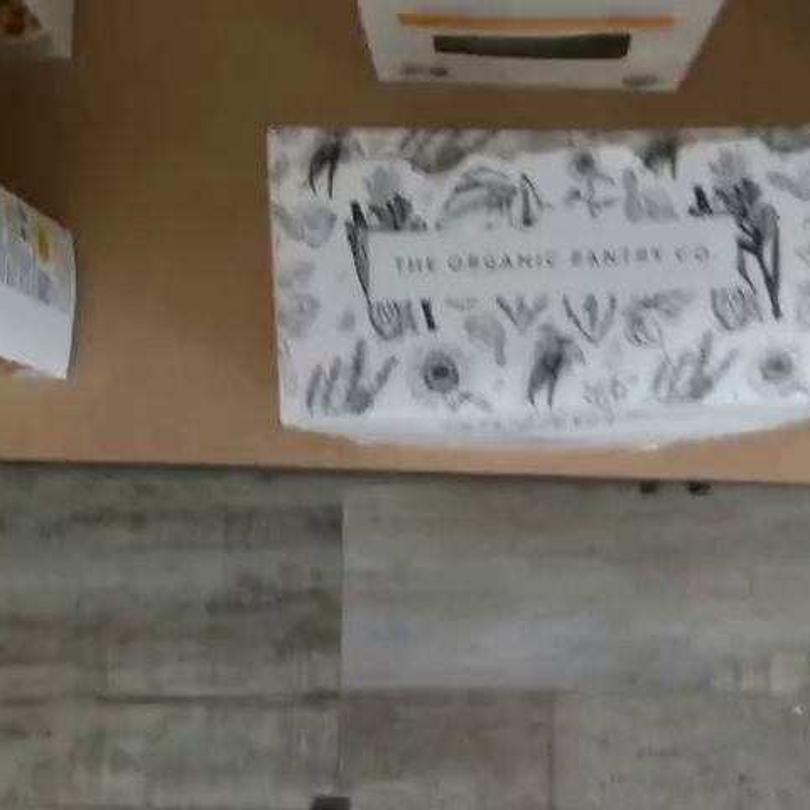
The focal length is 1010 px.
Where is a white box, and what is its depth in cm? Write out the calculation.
Pixel: (564, 43)
Endpoints: (370, 45), (702, 45)
Apparent span = 702 − 370 = 332 px
Real span ≈ 11.9 cm
Distance = focal length × real span ÷ apparent span = 1010 × 11.9 ÷ 332 = 36.2 cm
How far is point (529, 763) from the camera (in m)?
0.461
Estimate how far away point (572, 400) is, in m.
0.217
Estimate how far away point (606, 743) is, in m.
0.461
